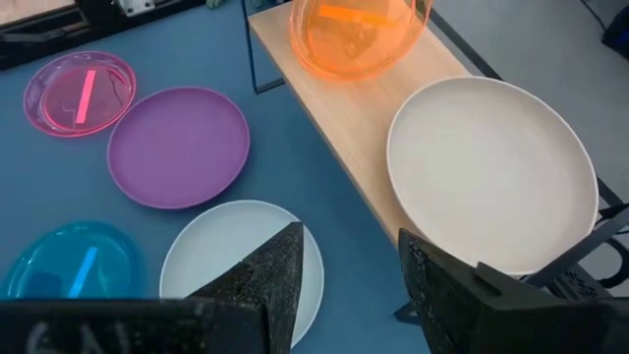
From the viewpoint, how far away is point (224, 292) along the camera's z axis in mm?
61

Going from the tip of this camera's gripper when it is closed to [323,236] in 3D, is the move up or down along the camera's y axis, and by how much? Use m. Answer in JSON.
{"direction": "down", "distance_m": 0.060}

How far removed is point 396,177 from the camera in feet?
1.00

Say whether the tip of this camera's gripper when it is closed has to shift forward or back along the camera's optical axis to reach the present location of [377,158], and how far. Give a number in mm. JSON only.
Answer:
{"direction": "forward", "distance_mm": 217}

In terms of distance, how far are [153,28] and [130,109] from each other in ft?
0.64

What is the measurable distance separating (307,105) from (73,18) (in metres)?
0.49

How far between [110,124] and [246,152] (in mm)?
217

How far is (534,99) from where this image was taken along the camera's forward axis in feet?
1.04

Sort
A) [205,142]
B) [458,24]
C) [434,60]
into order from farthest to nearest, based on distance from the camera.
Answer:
[458,24] > [205,142] > [434,60]

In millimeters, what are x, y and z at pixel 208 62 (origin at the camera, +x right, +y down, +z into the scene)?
(-182, -199, 538)

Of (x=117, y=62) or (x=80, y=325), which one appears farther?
(x=117, y=62)

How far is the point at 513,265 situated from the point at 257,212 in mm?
297

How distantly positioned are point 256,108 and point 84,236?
0.971 ft

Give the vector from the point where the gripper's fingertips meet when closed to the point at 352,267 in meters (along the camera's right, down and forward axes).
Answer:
(0.038, 0.100, 0.318)

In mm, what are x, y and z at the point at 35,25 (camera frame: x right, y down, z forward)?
(-461, -254, 519)

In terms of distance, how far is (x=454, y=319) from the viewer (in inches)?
2.73

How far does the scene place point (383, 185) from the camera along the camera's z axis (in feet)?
1.03

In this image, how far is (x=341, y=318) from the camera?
40.3 centimetres

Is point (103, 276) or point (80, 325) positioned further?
point (103, 276)

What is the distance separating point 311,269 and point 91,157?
35.4cm

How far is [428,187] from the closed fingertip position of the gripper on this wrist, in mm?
238

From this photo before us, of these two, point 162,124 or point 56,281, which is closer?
point 56,281

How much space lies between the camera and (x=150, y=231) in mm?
422

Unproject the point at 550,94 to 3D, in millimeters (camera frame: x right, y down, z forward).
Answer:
(1083, -390, 1451)

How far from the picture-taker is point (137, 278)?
39.7 cm

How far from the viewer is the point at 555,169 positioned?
0.31 m

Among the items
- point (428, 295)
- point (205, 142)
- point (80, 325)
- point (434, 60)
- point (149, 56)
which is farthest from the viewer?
point (149, 56)
